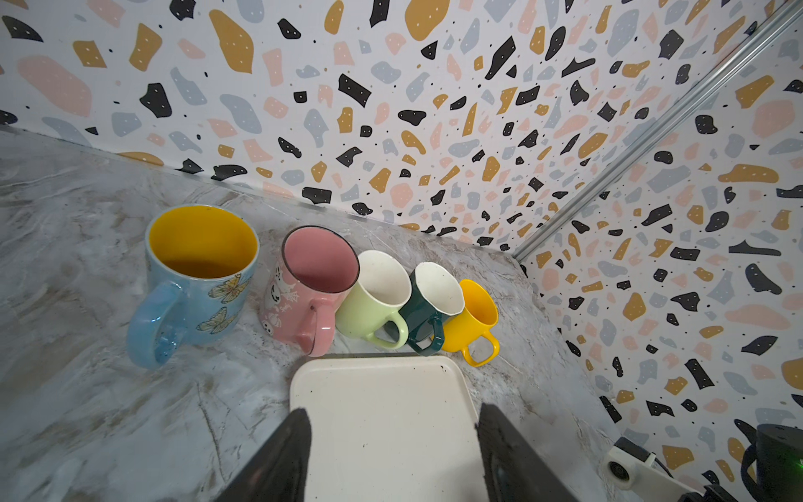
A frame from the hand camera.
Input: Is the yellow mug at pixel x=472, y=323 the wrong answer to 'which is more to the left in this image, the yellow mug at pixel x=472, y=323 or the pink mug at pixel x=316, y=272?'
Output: yes
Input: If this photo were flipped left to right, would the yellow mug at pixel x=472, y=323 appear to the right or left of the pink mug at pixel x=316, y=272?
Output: left
